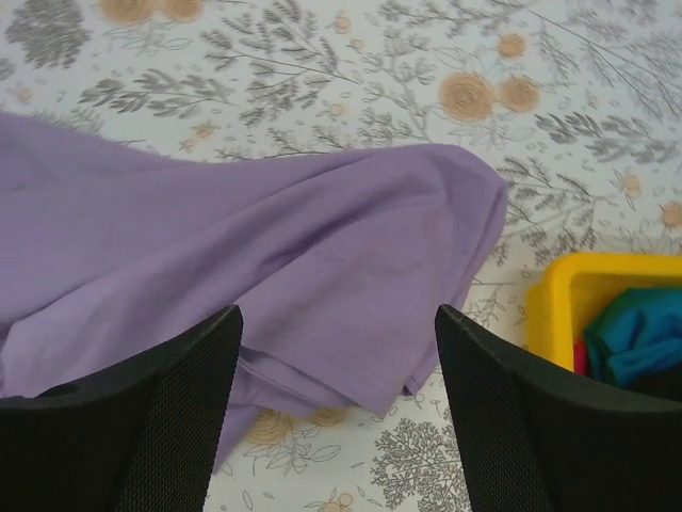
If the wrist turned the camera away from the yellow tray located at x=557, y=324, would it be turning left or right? left
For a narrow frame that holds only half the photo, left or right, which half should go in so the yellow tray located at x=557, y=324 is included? right
